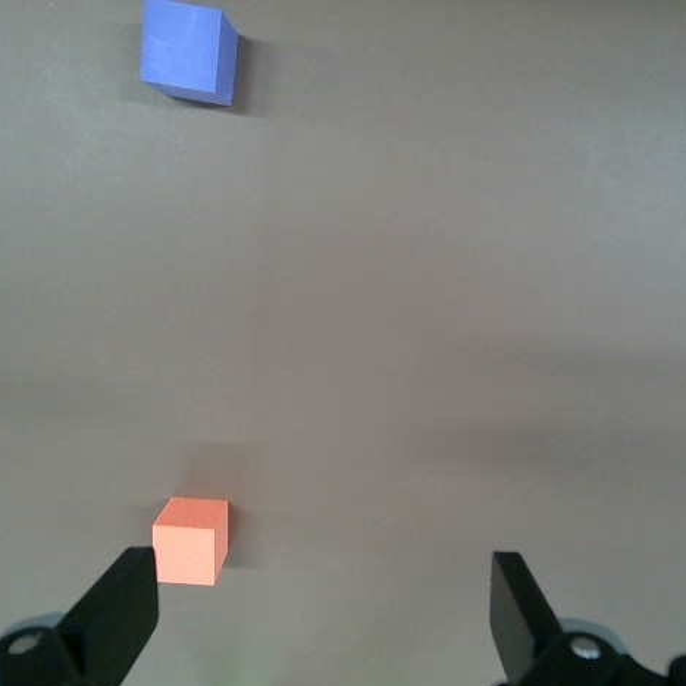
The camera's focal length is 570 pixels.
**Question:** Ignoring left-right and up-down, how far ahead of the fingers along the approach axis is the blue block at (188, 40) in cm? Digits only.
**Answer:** 31.2

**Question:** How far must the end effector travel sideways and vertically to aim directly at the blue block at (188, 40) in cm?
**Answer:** 12.5 to the left, 27.2 up

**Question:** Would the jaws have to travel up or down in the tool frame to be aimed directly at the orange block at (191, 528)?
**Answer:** down

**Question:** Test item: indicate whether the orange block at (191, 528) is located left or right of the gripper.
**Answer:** left

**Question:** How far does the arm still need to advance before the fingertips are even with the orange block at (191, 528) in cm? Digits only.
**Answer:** 37.3

